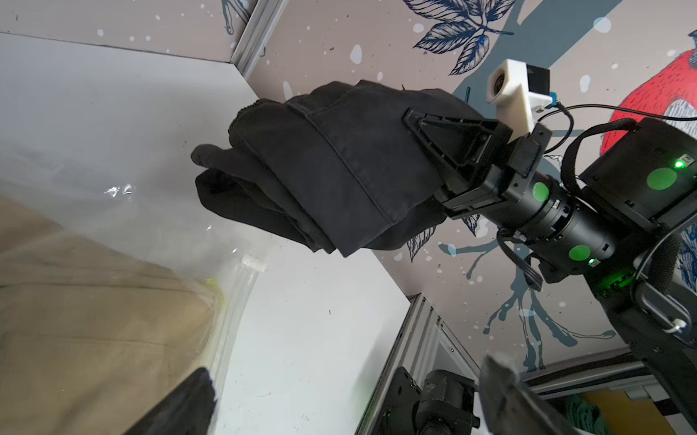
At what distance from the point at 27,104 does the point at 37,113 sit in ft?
0.044

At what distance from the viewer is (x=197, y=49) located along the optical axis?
0.634 m

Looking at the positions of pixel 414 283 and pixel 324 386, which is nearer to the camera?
pixel 324 386

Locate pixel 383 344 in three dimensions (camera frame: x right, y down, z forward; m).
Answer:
(0.067, 0.229, 0.536)

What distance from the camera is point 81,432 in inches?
7.98

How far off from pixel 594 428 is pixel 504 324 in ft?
0.789

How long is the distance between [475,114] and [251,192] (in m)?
0.211

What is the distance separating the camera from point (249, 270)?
0.431m

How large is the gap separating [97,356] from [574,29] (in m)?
0.707

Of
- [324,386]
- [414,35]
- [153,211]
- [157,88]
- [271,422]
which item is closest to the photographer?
[271,422]

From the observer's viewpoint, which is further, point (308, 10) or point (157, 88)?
point (308, 10)

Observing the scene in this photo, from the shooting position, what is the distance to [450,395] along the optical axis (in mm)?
370

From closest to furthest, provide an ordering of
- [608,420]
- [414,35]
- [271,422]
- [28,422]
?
[28,422]
[271,422]
[414,35]
[608,420]

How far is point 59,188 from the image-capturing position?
1.052ft

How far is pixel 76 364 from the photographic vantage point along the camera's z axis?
0.204 metres

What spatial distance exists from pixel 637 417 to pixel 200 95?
3.468 ft

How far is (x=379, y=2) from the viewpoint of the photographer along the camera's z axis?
552 mm

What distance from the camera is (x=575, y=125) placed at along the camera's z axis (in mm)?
480

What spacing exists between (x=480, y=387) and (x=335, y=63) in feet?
2.164

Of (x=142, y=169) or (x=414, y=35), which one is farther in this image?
(x=414, y=35)

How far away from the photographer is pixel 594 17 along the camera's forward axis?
42.8 centimetres

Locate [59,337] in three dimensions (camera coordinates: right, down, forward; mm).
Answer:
(-209, 81, 201)

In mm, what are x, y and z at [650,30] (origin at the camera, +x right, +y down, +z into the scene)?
(439, -255, 408)
